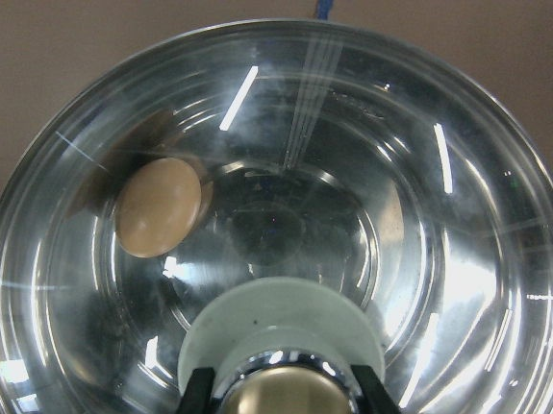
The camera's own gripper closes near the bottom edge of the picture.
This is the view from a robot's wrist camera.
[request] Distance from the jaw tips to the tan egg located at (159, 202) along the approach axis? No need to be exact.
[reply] Approximately 8 centimeters.
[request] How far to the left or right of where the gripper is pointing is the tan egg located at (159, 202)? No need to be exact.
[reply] Looks like 6 centimeters to the left.
